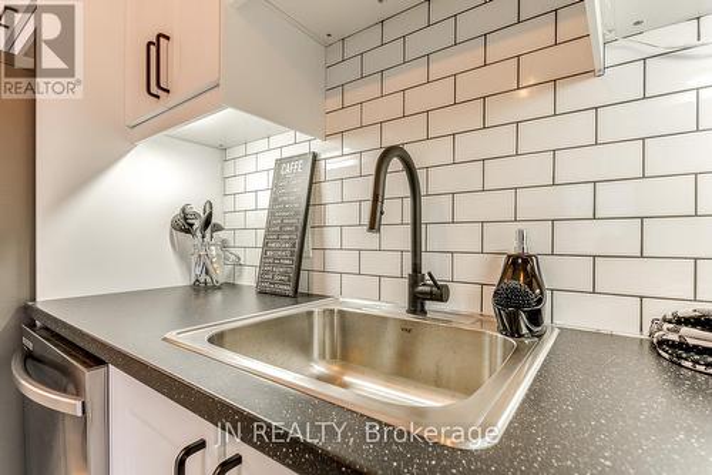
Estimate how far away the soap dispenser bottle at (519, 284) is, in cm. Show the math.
Edges: (519, 229), (519, 337)
Real span ~ 21.3 cm
Apparent span = 337 - 229 = 108 px
Focal length ~ 350 px
Depth = focal length * real span / apparent span = 350 * 21.3 / 108 = 69.0 cm
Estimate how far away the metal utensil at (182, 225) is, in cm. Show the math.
Edges: (171, 219), (191, 230)
Real span ~ 9.6 cm
Apparent span = sqrt((191 - 171)**2 + (230 - 219)**2) = 23 px
Depth = focal length * real span / apparent span = 350 * 9.6 / 23 = 146.1 cm
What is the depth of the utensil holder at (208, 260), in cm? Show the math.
Edges: (207, 240), (207, 285)
Real span ~ 18.8 cm
Apparent span = 285 - 240 = 45 px
Depth = focal length * real span / apparent span = 350 * 18.8 / 45 = 146.2 cm
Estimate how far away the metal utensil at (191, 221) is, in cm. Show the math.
Edges: (190, 204), (190, 235)
Real span ~ 12.5 cm
Apparent span = 235 - 204 = 31 px
Depth = focal length * real span / apparent span = 350 * 12.5 / 31 = 141.1 cm
